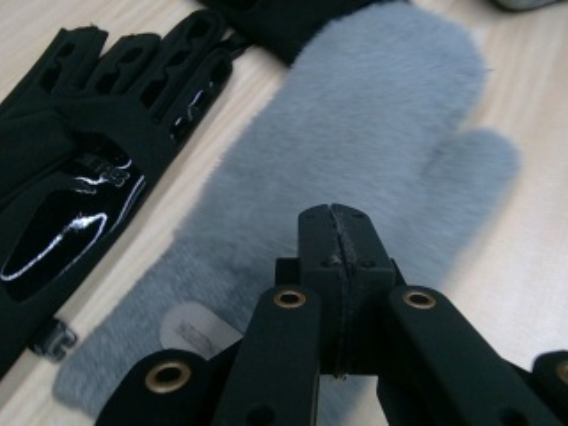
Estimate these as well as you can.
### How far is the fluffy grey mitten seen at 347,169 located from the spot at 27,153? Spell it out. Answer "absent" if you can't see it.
fourteen centimetres

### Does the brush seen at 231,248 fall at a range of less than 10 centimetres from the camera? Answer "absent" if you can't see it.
absent

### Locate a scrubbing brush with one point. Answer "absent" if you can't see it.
absent

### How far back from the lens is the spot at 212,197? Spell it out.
seventeen centimetres

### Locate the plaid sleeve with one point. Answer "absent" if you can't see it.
absent

